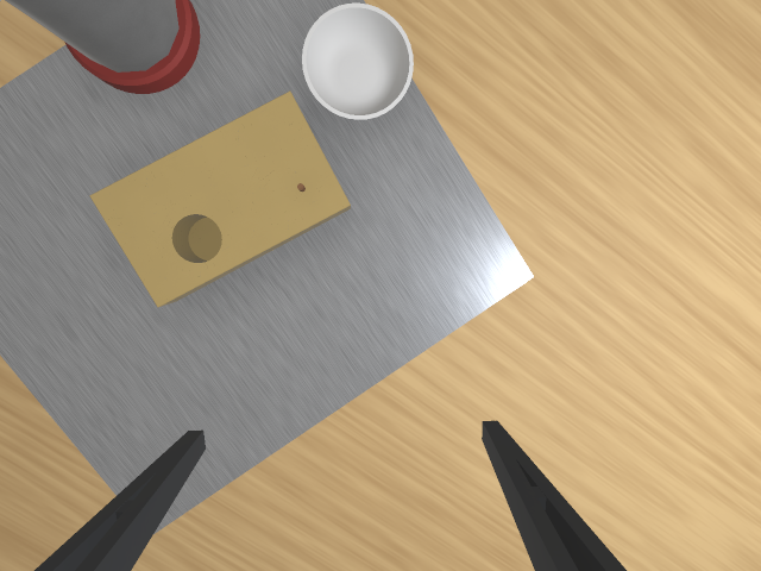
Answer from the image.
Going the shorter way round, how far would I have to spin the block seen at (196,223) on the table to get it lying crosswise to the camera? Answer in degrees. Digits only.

28

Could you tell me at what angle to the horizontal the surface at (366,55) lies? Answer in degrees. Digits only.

1

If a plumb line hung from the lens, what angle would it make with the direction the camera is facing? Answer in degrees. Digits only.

7

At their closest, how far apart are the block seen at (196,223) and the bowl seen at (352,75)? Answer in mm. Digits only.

13

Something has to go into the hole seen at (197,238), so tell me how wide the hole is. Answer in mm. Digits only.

34

